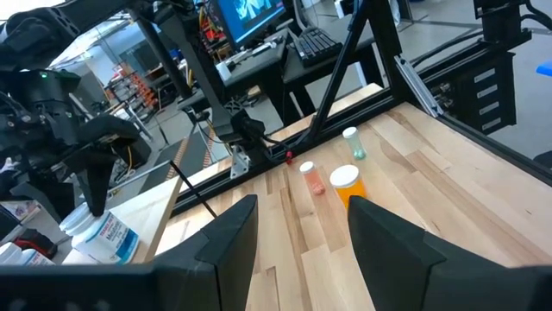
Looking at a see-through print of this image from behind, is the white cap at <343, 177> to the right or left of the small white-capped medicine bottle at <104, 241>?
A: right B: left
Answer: B: left
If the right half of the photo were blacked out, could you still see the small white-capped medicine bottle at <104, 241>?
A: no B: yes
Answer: B: yes
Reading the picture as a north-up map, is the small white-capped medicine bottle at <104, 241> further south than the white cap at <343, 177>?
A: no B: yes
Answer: B: yes
